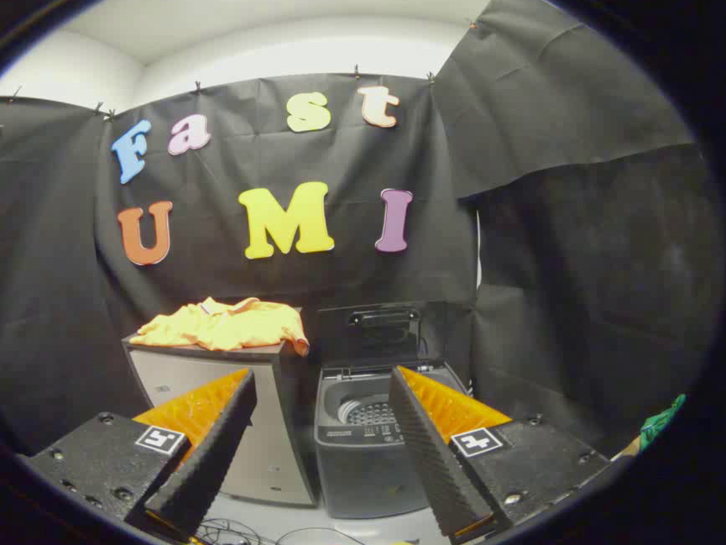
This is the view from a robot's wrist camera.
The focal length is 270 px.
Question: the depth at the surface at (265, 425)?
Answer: 47.7 cm

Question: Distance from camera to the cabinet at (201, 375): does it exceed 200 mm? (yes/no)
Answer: yes

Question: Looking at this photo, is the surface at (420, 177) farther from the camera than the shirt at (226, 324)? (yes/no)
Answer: yes

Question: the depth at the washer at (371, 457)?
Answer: 47.4 cm

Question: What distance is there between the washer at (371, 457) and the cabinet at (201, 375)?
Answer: 42.9 cm

